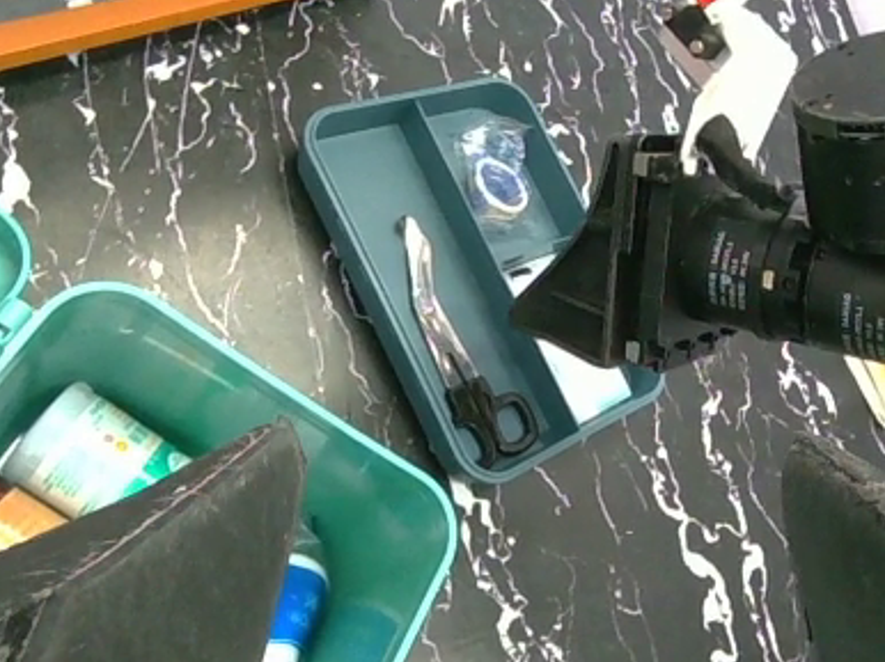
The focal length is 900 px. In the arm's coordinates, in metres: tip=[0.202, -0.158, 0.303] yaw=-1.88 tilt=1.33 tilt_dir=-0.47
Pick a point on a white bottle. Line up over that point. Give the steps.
White bottle: pixel (306, 582)
Where the gripper would land: (159, 613)
Offset right in the picture ≈ 0.047 m
Offset up in the picture ≈ 0.012 m
Picture right, in the arm's axes = (cos(yaw), sin(yaw)) = (cos(-1.88), sin(-1.88)) = (-0.304, -0.953)
Picture up, in the arm's axes = (-sin(yaw), cos(yaw)) = (0.953, -0.304)
Move = offset right × picture right + offset up × picture up = 0.047 × (-0.304, -0.953) + 0.012 × (0.953, -0.304) = (-0.003, -0.048) m
Goal = tip + move = (0.202, -0.158) + (-0.003, -0.048) = (0.199, -0.206) m
Length of the move = √((-0.003)² + (-0.048)²) = 0.048 m
Lined up already (within 0.02 m)? 0.048 ≥ 0.02, so no
